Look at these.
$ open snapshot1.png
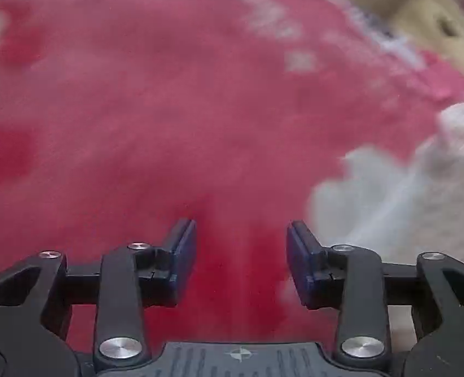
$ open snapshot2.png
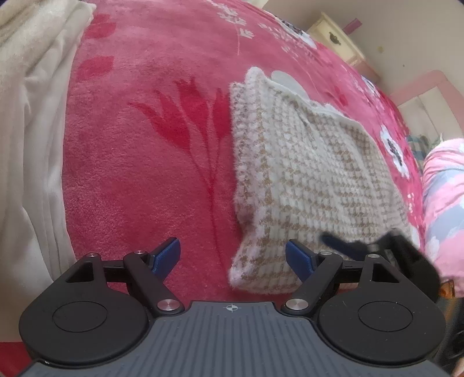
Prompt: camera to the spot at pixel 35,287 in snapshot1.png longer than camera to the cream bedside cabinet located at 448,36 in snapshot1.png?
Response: No.

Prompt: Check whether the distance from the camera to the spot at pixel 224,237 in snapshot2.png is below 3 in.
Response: No.

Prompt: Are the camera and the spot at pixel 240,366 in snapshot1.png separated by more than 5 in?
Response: No.

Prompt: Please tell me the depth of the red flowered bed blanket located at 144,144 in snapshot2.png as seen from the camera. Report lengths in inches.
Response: Estimated at 7.5 in.

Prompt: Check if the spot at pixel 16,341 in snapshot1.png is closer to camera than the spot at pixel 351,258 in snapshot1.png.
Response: Yes.

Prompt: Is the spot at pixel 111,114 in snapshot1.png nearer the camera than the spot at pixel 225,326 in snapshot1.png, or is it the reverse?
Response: Pretty sure it's the spot at pixel 225,326 in snapshot1.png.

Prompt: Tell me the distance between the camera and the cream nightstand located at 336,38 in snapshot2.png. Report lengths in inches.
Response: It's about 43.4 in away.

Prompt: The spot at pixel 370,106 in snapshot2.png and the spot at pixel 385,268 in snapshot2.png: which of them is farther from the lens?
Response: The more distant is the spot at pixel 370,106 in snapshot2.png.

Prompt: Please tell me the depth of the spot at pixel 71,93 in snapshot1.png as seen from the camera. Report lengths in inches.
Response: 10.1 in from the camera.

